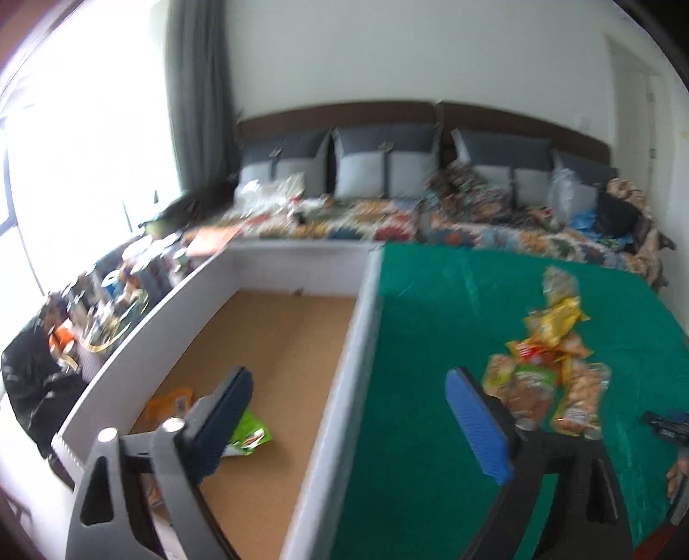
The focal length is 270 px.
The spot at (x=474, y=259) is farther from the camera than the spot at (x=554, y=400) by 323 millimetres.
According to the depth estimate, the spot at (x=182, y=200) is 1282 millimetres from the camera.
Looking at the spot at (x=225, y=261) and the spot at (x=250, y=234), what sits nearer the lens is the spot at (x=225, y=261).
